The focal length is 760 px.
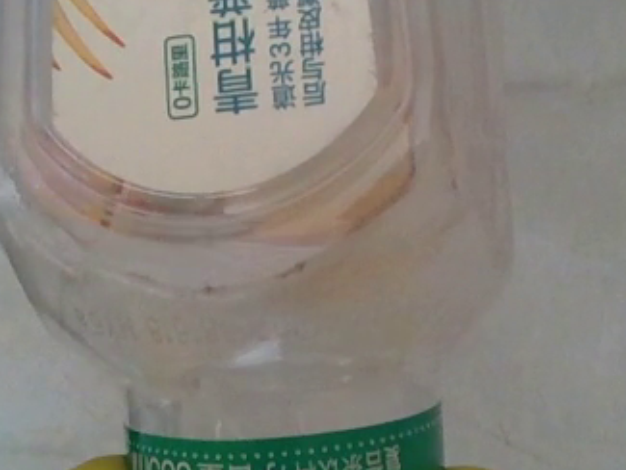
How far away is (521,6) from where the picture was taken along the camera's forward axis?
350mm

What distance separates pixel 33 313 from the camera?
370 millimetres

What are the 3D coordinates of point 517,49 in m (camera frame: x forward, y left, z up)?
(0.343, -0.092, 0.084)

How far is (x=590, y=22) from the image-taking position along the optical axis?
338mm

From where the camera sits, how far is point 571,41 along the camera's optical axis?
0.34 metres

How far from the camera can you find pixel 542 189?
12.57 inches

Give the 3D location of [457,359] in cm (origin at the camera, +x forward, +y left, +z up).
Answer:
(30.6, -5.8, -5.0)

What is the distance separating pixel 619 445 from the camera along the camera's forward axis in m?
0.28

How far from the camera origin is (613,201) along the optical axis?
310 mm

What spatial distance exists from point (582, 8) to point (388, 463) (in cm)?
32.7

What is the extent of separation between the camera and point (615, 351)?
291mm

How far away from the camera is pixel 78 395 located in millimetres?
347

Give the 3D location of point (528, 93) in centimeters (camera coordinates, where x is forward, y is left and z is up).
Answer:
(33.5, -9.5, 6.2)
